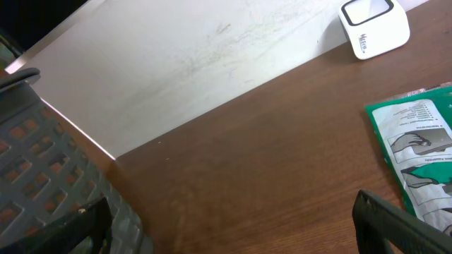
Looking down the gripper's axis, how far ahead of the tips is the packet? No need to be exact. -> 0.17 metres
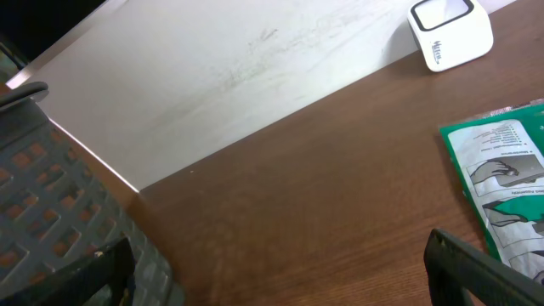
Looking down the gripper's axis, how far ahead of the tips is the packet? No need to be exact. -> 0.17 metres
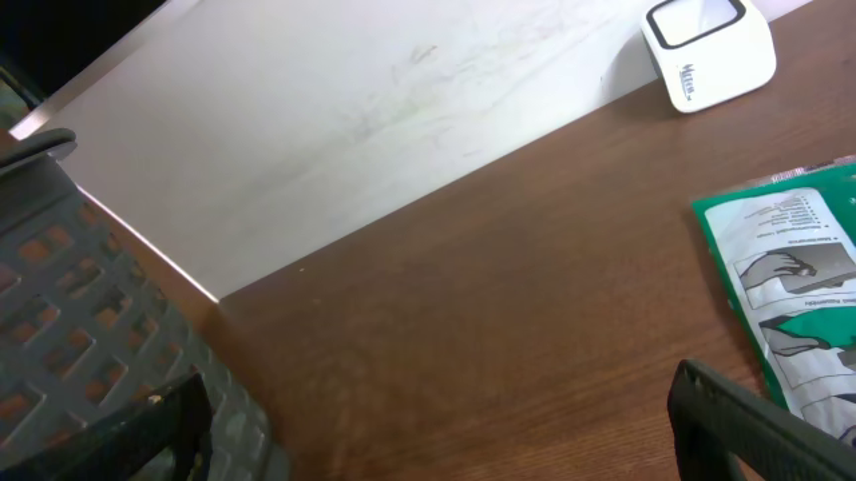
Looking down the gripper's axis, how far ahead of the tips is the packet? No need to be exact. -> 0.17 metres
